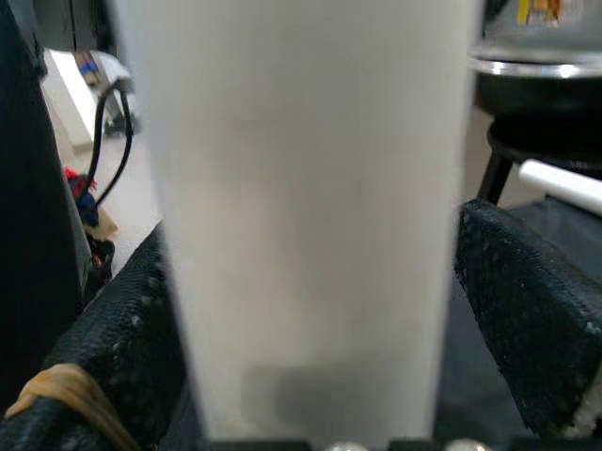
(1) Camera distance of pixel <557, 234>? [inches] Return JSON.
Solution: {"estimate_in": 15.8}
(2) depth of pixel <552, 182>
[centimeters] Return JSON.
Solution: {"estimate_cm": 49.0}
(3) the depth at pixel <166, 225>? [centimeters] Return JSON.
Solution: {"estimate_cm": 5.9}
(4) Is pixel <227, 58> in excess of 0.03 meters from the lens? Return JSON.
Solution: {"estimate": true}
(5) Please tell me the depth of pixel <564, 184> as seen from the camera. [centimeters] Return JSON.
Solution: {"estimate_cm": 47.1}
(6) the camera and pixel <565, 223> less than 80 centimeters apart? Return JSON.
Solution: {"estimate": true}
